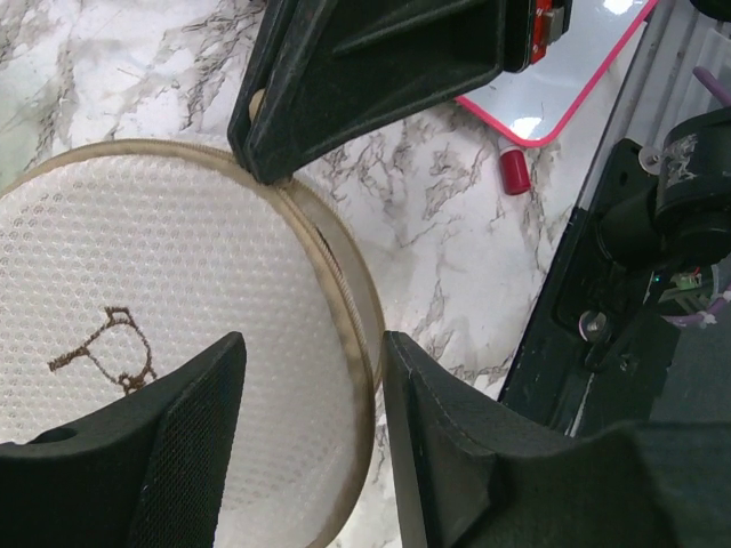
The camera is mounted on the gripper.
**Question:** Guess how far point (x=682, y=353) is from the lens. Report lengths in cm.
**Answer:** 44 centimeters.

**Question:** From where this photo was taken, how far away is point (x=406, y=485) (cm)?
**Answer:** 11 centimeters.

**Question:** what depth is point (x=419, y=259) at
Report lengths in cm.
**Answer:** 40 centimeters.

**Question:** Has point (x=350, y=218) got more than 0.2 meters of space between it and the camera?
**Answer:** Yes.

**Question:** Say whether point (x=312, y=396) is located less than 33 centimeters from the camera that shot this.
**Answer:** Yes.

